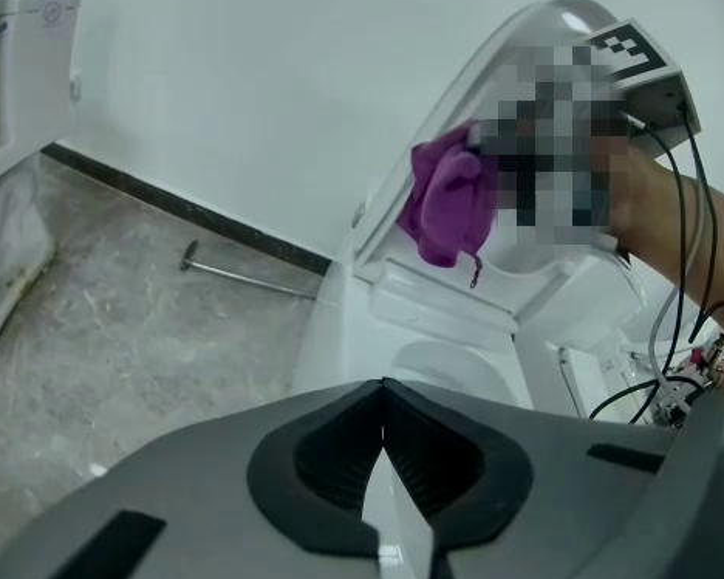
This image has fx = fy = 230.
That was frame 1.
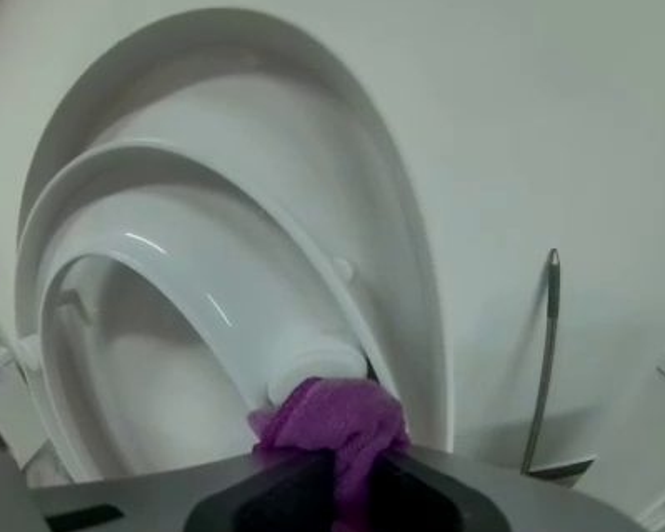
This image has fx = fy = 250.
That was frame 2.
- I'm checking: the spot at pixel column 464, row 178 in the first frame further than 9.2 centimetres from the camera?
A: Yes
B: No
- A
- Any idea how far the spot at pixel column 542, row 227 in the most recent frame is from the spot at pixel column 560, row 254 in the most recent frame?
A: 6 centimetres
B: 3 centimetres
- A
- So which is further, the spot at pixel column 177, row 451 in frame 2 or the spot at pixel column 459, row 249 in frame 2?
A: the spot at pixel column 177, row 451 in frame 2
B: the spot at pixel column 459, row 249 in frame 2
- B
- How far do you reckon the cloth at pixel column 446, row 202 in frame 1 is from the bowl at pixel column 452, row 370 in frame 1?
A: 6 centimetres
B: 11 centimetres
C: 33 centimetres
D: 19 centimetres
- C
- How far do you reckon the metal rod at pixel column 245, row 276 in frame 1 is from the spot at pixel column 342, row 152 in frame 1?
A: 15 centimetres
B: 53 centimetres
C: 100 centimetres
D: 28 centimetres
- B
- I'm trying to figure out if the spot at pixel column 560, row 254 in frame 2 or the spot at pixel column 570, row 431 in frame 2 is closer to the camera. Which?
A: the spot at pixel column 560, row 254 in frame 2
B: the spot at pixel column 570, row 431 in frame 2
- A
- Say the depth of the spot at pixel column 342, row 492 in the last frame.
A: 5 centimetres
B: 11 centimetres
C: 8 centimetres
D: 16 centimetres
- C
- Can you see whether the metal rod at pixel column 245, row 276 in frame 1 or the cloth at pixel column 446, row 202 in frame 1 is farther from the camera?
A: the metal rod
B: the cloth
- A
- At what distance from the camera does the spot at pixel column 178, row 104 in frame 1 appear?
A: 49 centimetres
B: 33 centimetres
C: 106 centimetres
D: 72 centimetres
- A
